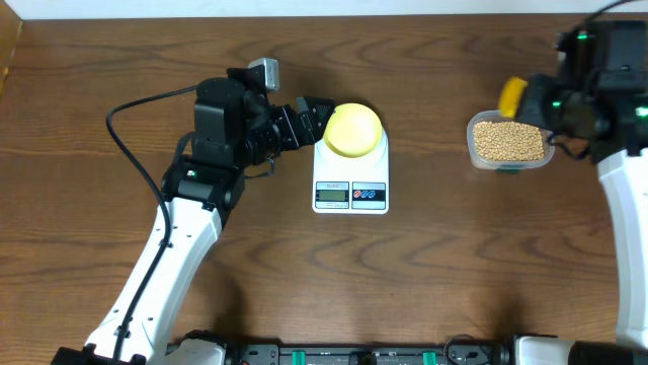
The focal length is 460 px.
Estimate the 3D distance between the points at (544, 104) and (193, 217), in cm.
45.8
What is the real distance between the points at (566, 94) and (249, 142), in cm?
39.8
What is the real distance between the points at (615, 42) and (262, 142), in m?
0.418
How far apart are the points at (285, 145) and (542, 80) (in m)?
0.352
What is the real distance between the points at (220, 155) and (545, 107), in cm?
41.6
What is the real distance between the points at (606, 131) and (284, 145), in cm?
39.2
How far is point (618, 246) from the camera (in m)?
0.442
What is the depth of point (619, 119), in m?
0.429
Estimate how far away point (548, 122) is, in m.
0.597
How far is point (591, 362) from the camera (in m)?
0.441
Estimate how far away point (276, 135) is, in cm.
64.1
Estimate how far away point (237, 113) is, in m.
0.553
